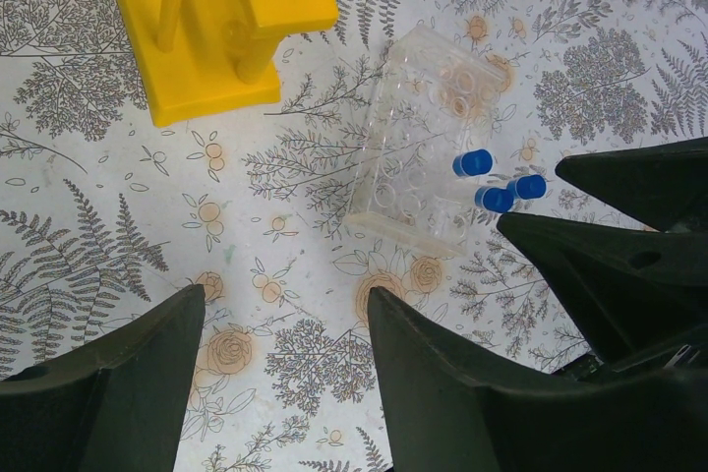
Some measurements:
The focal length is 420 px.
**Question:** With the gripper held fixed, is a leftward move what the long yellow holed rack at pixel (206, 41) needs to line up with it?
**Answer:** no

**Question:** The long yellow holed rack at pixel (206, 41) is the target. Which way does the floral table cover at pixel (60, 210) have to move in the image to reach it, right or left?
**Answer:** right

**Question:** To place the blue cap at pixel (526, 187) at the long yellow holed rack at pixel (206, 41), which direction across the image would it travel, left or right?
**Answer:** left

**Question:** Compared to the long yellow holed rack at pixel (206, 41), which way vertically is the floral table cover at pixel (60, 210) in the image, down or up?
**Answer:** down

